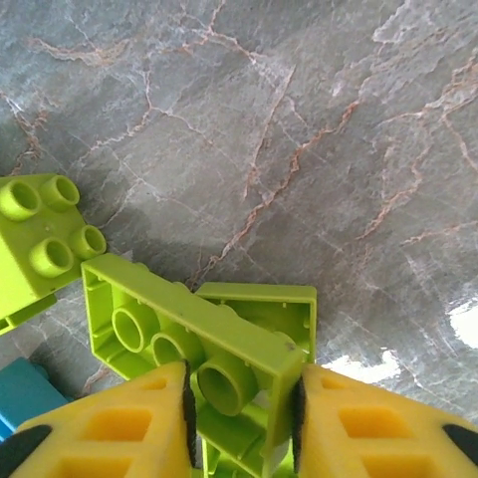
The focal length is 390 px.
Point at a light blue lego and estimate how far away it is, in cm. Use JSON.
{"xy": [18, 393], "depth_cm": 11.9}
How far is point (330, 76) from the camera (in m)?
0.098
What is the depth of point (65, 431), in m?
0.061
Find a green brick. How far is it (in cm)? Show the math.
Location: (148, 323)
Edge pixels: (82, 271), (291, 421)
Size in pixels = √((291 - 82)² + (421 - 271)²) = 257 px
Actual size ≈ 6.5 cm
Distance from the camera = focal length × actual size / size in pixels = 390 × 6.5 / 257 = 9.9 cm
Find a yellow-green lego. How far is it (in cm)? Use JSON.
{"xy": [12, 238], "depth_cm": 9.1}
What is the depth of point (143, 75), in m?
0.107
